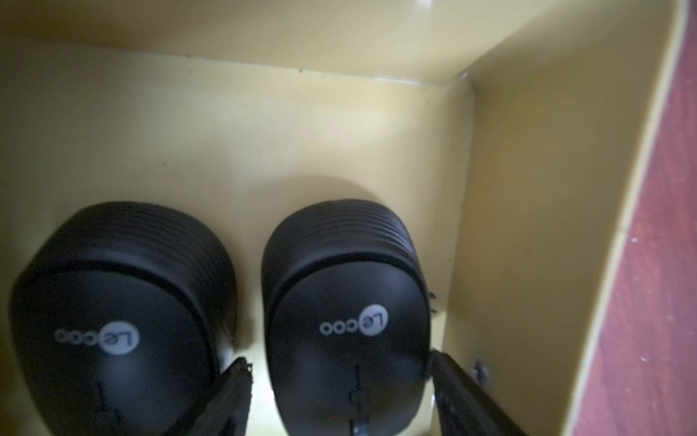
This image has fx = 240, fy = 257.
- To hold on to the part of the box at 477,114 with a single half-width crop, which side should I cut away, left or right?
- left
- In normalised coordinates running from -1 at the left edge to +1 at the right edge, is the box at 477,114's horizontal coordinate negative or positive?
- positive
